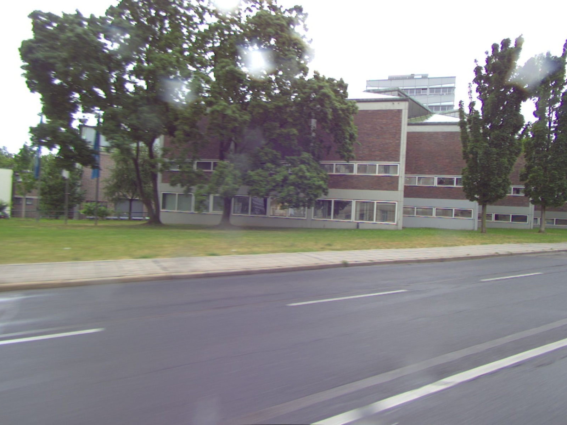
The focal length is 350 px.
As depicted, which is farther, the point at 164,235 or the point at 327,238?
the point at 327,238

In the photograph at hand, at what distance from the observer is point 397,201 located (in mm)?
27228

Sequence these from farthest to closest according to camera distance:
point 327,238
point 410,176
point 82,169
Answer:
point 82,169 → point 410,176 → point 327,238

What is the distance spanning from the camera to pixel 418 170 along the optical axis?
110 ft

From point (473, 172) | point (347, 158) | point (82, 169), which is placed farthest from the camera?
point (82, 169)

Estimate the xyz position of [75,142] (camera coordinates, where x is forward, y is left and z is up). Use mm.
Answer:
(19858, 11838, 3827)

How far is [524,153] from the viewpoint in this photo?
31720 mm

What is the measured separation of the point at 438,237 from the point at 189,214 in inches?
837

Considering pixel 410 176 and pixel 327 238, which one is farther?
pixel 410 176

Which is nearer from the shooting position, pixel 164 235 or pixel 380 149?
pixel 164 235

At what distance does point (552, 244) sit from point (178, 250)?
19.3 m

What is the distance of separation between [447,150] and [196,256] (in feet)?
97.1

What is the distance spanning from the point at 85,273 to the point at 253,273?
12.5ft

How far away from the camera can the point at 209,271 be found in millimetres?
8921

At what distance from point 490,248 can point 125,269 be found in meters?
15.2

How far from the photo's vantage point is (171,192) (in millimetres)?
32413

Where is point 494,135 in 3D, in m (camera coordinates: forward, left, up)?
(25.28, -15.27, 5.32)

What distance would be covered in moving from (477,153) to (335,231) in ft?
45.5

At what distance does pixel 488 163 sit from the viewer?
24.9 m

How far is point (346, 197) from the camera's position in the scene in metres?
28.3

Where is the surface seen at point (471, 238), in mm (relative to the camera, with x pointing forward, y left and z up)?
(19364, -10420, -1411)

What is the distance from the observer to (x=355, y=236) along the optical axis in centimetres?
1709

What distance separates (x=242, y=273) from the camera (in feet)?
30.4
